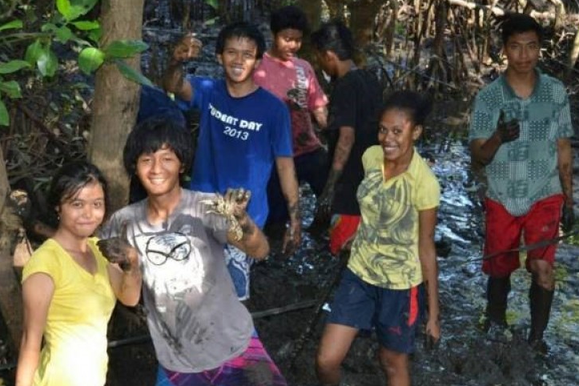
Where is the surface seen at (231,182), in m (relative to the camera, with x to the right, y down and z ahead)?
(-0.25, -0.04, 4.32)

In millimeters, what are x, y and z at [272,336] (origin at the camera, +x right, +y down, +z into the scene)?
(-85, 727, 5039)

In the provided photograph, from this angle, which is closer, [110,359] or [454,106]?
[110,359]

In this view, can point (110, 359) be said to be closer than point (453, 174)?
Yes

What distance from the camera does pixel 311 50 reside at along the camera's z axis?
7287 mm

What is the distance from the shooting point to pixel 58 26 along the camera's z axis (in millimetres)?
3706

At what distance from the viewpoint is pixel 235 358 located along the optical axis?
3494mm

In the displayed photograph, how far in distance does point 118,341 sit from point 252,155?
1021 millimetres

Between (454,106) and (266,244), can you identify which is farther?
(454,106)

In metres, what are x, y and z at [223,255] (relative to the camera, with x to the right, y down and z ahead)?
(-0.23, 0.22, 3.51)

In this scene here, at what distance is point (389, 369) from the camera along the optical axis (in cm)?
411

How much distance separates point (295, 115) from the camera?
218 inches

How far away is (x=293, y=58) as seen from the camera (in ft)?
17.8

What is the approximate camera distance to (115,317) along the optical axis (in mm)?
4614

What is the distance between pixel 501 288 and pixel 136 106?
226 centimetres

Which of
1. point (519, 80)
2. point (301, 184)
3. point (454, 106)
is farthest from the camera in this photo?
point (454, 106)

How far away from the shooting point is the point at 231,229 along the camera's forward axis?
3.27 metres

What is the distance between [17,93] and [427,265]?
170 centimetres

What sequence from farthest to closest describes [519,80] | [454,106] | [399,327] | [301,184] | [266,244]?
[454,106]
[301,184]
[519,80]
[399,327]
[266,244]

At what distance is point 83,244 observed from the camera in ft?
11.0

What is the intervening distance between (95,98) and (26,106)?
123cm

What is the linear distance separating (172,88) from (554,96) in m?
1.83

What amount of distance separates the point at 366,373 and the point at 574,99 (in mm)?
5219
